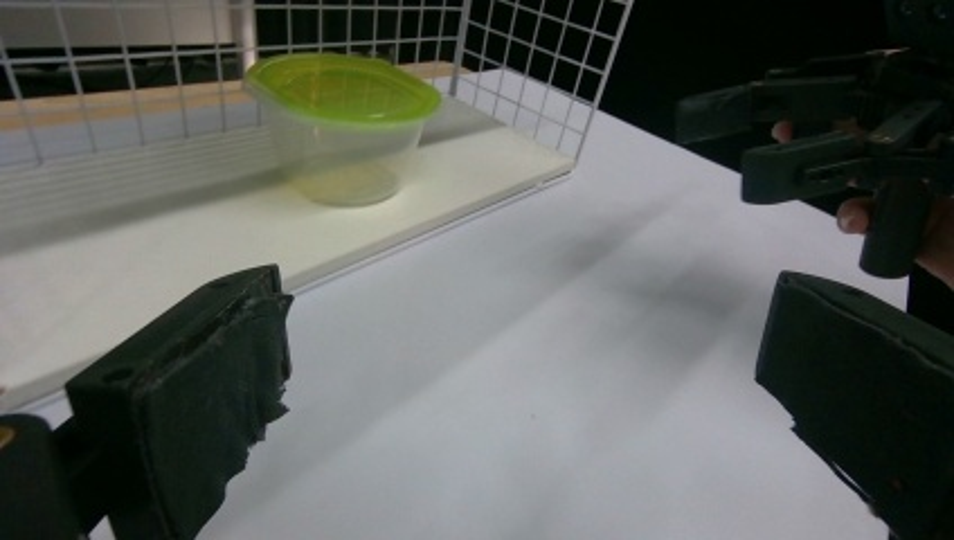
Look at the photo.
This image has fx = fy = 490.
I need the width of the container. Report lengths in cm. Return JSON.
=> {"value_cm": 9.5}
Tell me the distance between the camera and the container. Report lengths in cm. Return JSON.
=> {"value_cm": 24.7}
